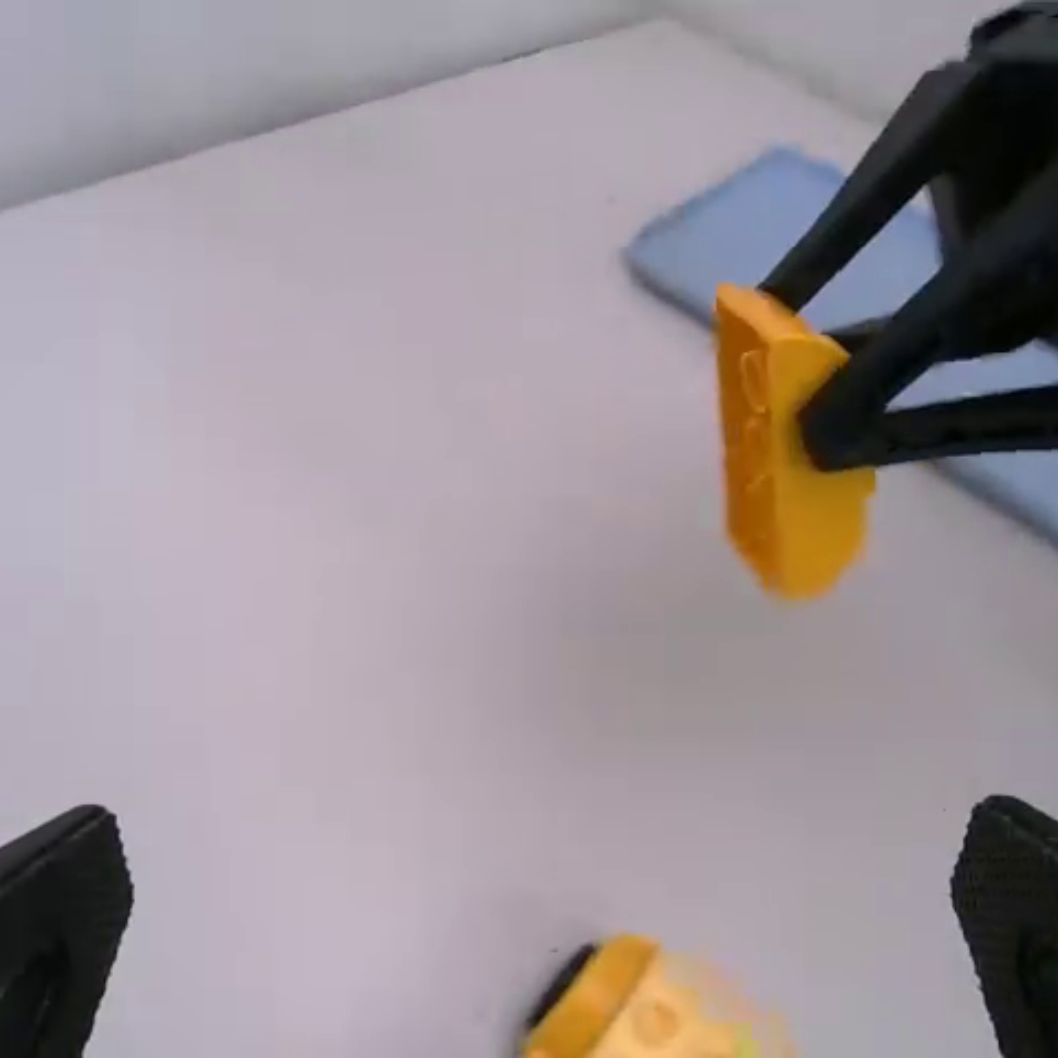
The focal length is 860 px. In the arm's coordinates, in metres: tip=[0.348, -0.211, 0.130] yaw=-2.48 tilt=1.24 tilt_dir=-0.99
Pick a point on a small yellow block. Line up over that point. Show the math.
Small yellow block: at (794, 512)
Going straight down, the gripper lands: below the image
Gap right in the image ≈ 0.052 m
Gap up in the image ≈ 0.078 m
Image right, in the arm's axes = (cos(yaw), sin(yaw)) = (cos(-2.48), sin(-2.48)) = (-0.789, -0.614)
Image up, in the arm's axes = (-sin(yaw), cos(yaw)) = (0.614, -0.789)
Move = gap right × image right + gap up × image up = 0.052 × (-0.789, -0.614) + 0.078 × (0.614, -0.789) = (0.007, -0.093) m
Target = tip + move = (0.348, -0.211) + (0.007, -0.093) = (0.355, -0.304) m
Length of the move = √(0.007² + (-0.093)²) = 0.093 m
Lined up to begin with (within 0.02 m)? 0.093 ≥ 0.02, so no
